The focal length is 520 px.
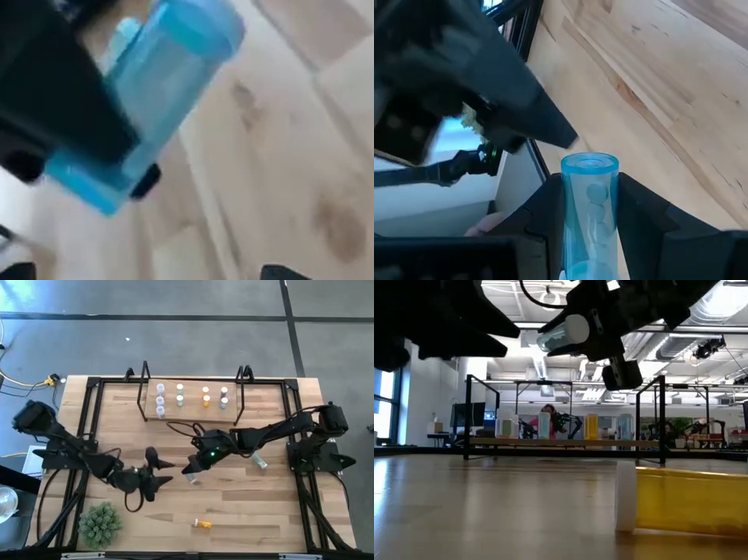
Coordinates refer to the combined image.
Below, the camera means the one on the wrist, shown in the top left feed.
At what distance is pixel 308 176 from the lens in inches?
11.04

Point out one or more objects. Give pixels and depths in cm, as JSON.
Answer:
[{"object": "blue bottle", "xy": [159, 51], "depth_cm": 13.4}]

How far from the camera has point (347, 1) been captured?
1.101ft

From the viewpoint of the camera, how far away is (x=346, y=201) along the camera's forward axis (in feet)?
0.85

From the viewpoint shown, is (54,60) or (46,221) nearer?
(54,60)

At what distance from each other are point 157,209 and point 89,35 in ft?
0.93

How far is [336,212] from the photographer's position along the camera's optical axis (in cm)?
25.8

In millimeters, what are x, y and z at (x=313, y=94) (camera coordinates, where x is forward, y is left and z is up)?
(311, -70, 25)

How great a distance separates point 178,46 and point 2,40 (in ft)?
0.14

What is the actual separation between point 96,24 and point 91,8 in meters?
0.02

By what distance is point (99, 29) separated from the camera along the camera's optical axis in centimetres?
55.4

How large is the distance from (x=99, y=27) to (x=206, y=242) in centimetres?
33.0

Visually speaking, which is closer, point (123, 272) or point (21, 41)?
point (21, 41)

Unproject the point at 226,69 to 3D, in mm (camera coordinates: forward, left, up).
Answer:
(375, -26, 48)

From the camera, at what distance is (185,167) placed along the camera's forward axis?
34.6cm

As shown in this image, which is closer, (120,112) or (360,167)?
(120,112)

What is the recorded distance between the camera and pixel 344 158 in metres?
0.27

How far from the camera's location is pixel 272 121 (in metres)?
0.32
